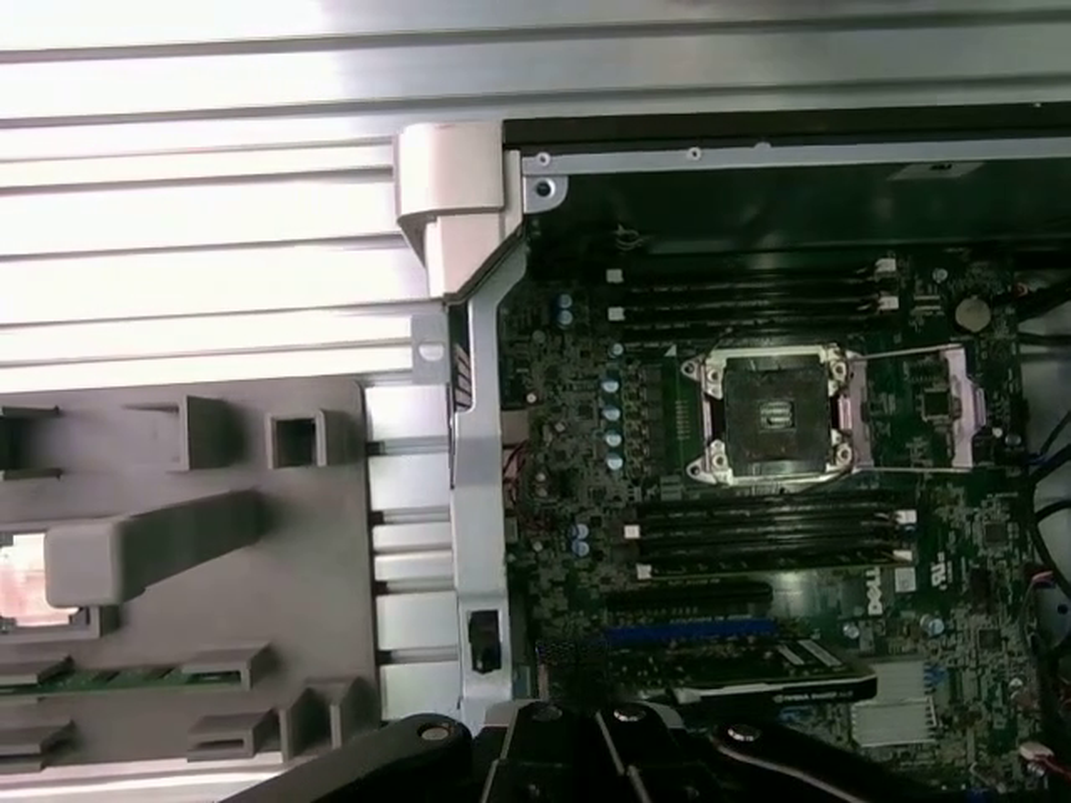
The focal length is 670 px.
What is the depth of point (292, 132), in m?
0.386
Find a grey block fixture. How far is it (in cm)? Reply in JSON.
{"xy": [102, 561], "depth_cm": 23.2}
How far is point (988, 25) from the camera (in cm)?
39.8
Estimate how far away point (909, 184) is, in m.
0.250
